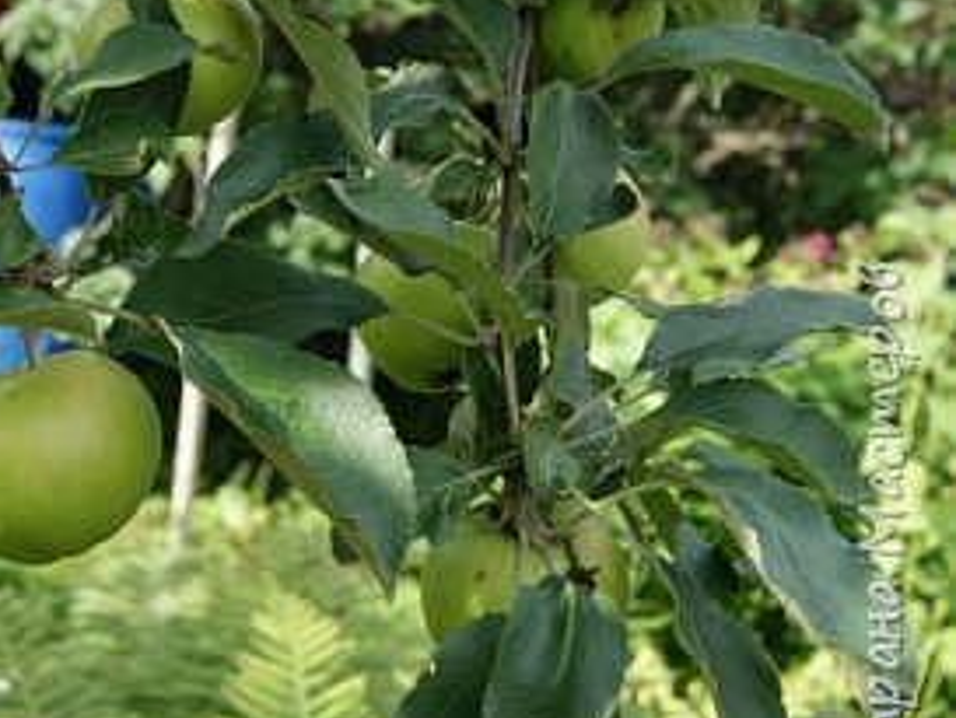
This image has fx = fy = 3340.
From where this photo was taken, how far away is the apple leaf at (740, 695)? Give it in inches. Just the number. 36.2
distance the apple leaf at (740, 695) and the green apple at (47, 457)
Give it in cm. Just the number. 20.1
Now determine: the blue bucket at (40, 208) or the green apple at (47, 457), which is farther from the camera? blue bucket
